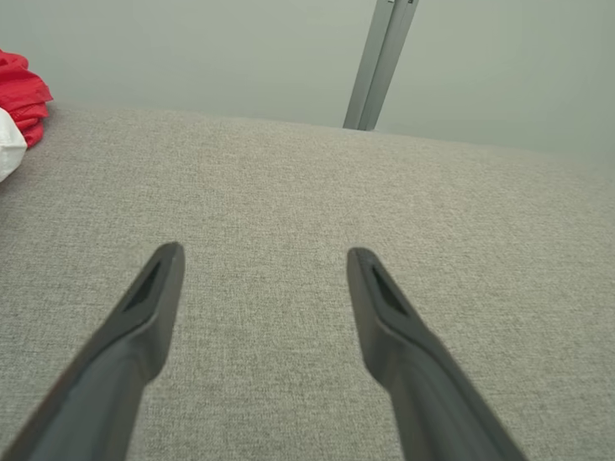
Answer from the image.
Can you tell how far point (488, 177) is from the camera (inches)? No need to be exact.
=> Its depth is about 16 inches.
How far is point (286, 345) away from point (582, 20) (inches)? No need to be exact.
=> It's about 30 inches.
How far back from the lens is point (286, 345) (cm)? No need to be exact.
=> Depth: 20 centimetres.
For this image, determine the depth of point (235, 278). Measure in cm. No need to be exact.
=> The depth is 22 centimetres.
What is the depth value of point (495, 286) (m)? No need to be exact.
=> Estimated at 0.27 metres.
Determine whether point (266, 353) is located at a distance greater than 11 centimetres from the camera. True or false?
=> True.
